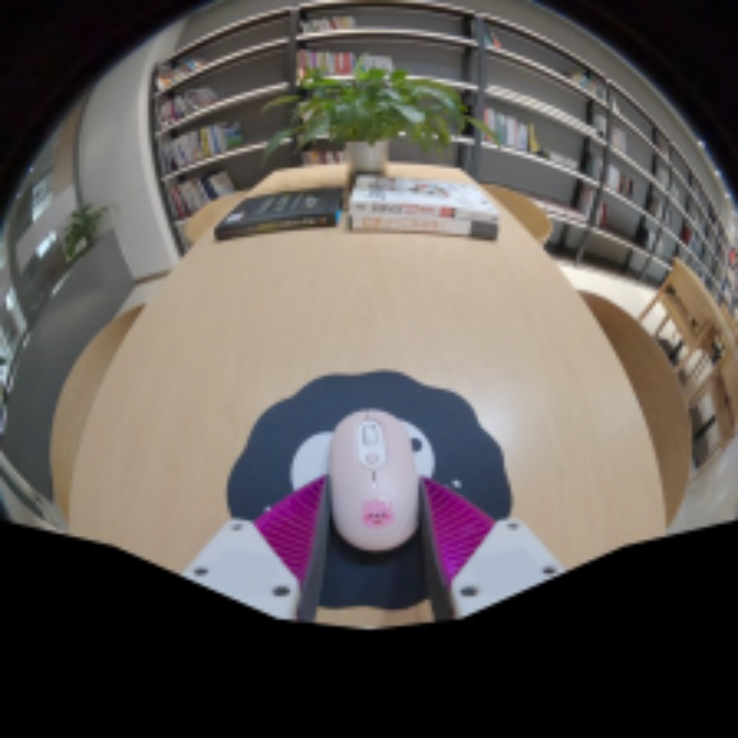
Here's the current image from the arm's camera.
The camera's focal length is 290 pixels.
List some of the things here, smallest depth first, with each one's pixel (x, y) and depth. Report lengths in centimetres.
black mouse pad: [288, 446], 22.0 cm
white book: [360, 222], 44.2 cm
white book: [370, 192], 45.6 cm
black book: [317, 205], 47.6 cm
wooden chair: [518, 205], 74.7 cm
white book: [222, 186], 159.3 cm

